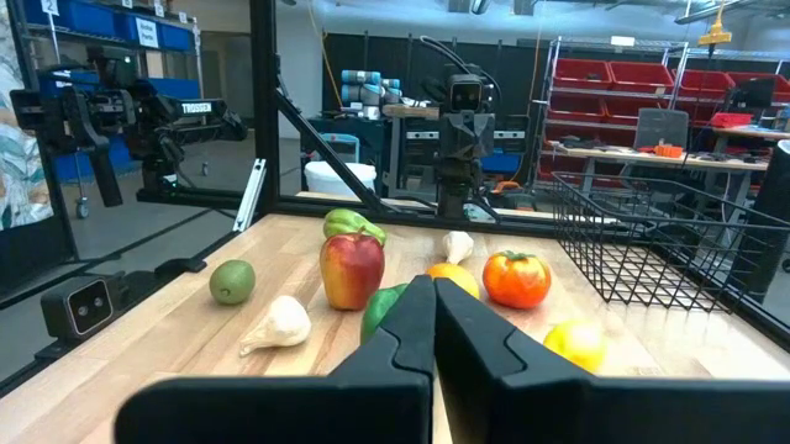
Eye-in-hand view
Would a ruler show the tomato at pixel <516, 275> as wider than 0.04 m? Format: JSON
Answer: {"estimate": true}
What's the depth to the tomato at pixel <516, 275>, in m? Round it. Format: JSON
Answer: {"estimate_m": 0.47}
